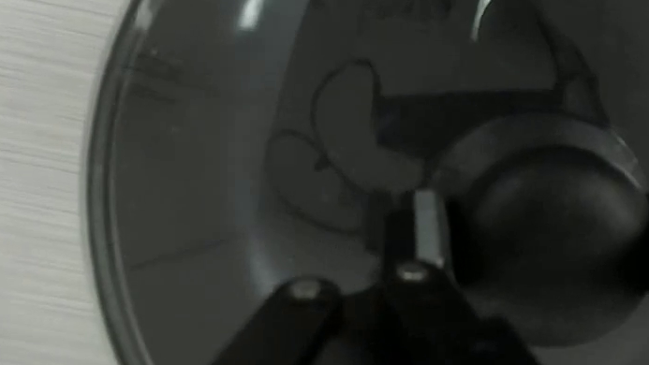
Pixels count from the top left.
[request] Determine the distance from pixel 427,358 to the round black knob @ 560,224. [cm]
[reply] Looks like 6.4 cm.
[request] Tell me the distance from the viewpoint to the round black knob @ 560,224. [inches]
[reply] That's 5.9 in.
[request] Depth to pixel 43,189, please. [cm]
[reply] It's 32.6 cm away.
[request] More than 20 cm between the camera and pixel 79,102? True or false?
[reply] true
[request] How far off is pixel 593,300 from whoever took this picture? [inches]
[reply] Depth: 6.0 in.
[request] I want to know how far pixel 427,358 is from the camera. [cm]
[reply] Its depth is about 10.2 cm.
